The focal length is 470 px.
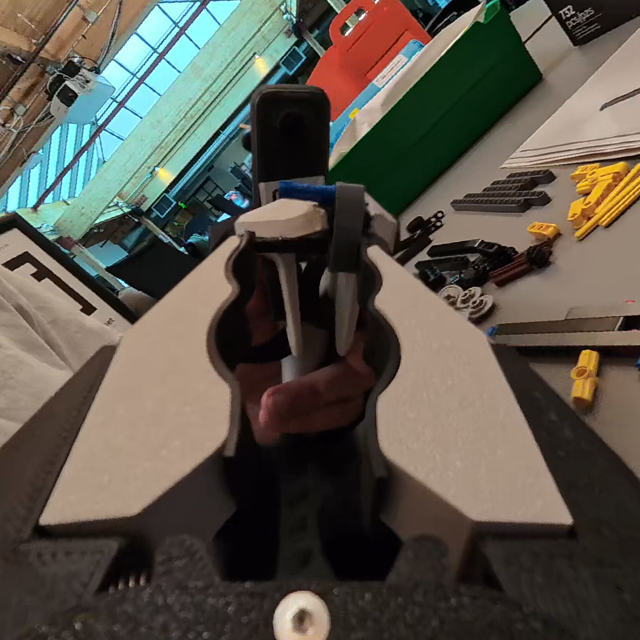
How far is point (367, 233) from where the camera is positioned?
13.7 centimetres

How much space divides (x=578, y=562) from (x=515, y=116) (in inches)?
21.85

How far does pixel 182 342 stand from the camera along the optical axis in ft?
0.308

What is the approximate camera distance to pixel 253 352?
0.226 metres

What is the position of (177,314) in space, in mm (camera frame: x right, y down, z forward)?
(-31, -1, 102)

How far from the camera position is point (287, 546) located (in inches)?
9.37

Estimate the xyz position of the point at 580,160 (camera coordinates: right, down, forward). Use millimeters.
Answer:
(182, -113, 331)

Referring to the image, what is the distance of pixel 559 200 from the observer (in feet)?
1.048

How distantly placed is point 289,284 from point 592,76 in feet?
1.371

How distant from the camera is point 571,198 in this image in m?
0.308

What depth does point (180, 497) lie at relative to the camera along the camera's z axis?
0.222 ft

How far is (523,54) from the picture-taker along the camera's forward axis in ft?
1.721

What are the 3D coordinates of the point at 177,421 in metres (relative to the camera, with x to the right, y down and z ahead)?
(-0.024, 0.016, 0.078)

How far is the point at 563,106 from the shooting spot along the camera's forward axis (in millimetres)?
426
